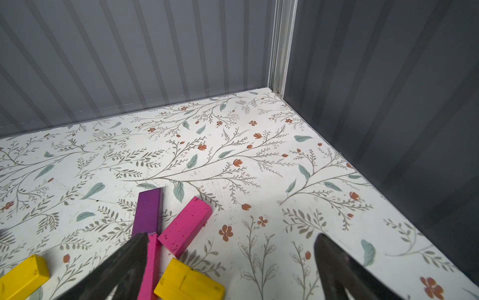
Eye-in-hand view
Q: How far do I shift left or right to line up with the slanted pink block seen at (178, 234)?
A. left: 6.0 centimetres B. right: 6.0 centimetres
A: A. left: 6.0 centimetres
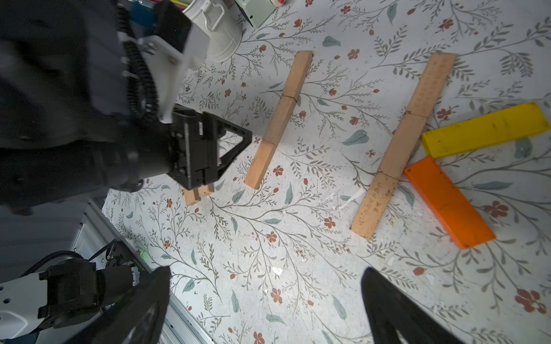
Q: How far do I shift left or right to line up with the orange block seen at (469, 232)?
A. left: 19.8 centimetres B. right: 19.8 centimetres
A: B. right: 19.8 centimetres
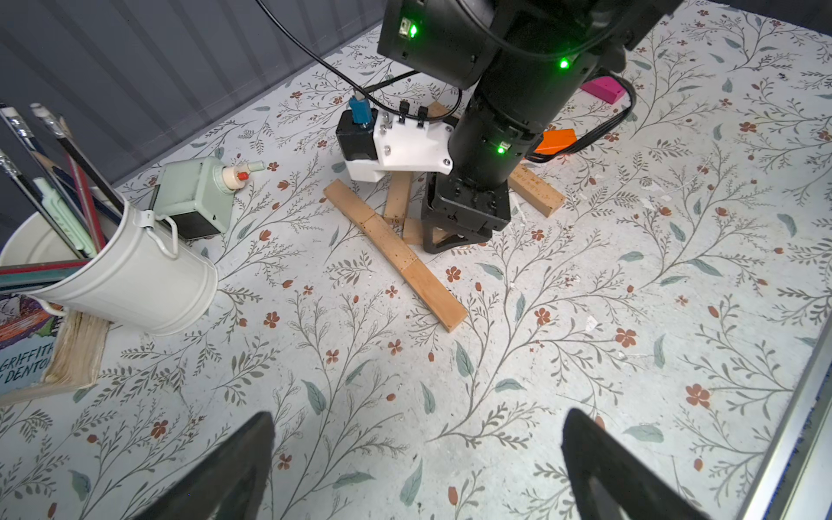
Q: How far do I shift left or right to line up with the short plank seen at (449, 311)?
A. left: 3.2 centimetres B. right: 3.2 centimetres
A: B. right: 3.2 centimetres
